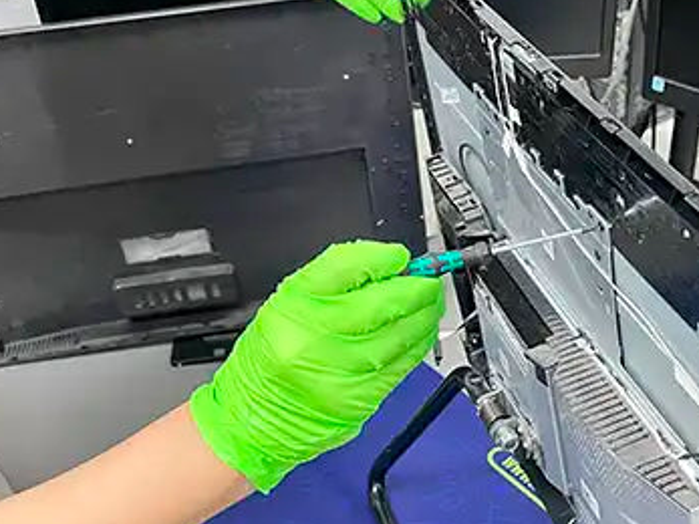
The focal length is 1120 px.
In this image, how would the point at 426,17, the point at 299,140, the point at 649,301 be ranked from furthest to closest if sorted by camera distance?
the point at 299,140 → the point at 426,17 → the point at 649,301

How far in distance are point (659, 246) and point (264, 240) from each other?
0.52 m

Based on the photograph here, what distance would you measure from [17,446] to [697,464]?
2.50ft

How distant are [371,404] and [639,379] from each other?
0.22m

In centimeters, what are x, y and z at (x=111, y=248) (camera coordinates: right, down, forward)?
(-20, -1, 100)

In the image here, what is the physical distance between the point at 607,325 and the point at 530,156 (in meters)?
0.11

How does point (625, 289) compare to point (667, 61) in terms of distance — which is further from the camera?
point (667, 61)

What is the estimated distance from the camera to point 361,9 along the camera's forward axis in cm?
89

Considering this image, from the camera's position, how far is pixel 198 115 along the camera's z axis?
3.03 feet

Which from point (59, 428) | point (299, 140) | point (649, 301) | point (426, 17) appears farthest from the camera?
point (59, 428)

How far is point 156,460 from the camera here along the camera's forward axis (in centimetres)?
75

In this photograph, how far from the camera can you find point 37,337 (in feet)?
3.36

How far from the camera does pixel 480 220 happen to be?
79 cm

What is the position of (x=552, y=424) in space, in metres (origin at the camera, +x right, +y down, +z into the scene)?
(0.14, 0.11, 0.74)

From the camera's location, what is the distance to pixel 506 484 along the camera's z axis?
102 centimetres

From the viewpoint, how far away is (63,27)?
87 cm

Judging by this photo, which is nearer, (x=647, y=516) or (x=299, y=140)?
(x=647, y=516)

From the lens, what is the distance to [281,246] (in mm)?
1010

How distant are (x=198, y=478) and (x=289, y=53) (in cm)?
34

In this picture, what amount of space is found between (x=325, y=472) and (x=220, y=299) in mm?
192

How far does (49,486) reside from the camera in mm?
741

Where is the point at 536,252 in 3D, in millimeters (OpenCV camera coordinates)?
(119, -6, 712)

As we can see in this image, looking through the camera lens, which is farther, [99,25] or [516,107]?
[99,25]
